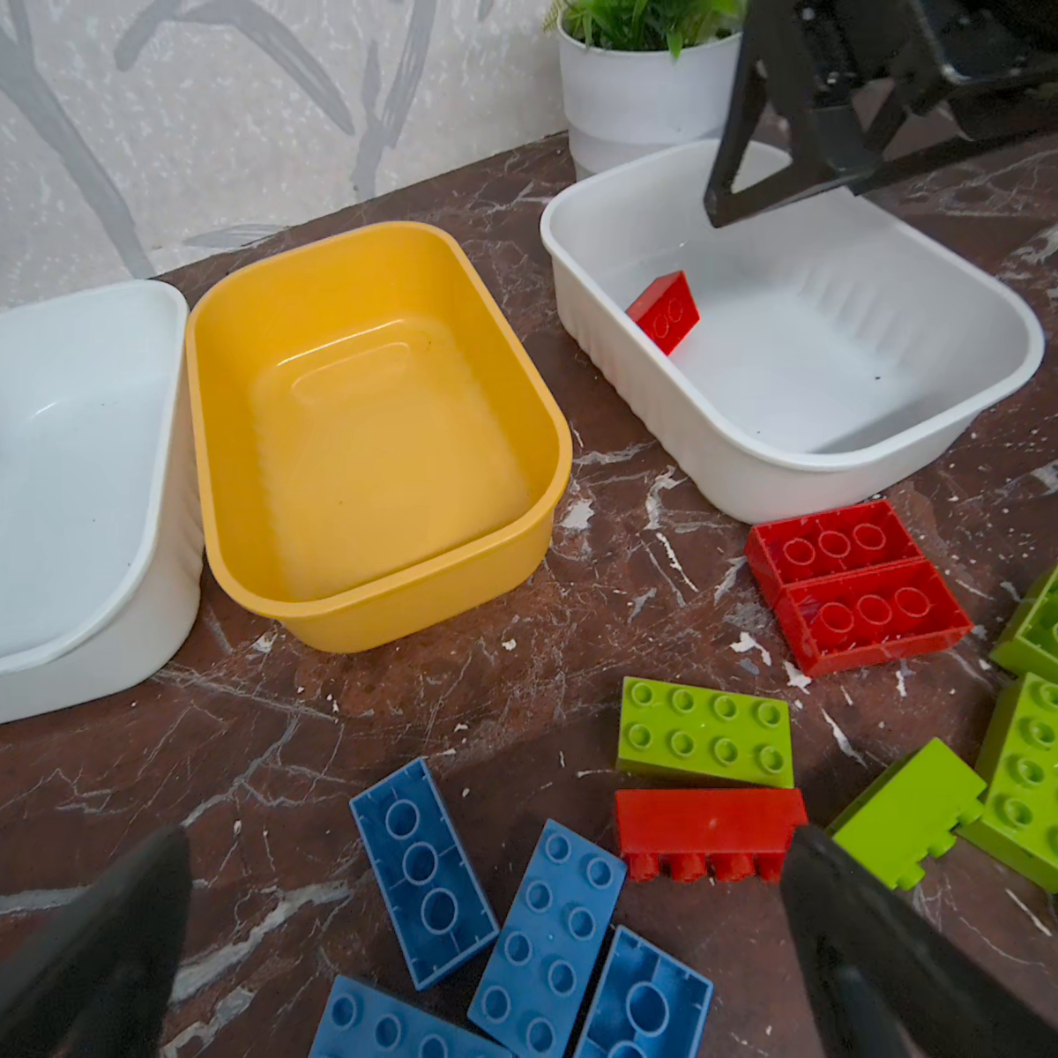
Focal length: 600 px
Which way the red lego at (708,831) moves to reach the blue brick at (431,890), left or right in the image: left.
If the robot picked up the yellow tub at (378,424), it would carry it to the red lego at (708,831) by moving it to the right in the frame.
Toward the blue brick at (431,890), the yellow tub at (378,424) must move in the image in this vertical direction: down.
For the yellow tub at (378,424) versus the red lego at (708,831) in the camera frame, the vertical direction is up.
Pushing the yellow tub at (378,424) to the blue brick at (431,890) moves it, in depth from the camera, closer
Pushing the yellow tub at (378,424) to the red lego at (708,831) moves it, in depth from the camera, closer
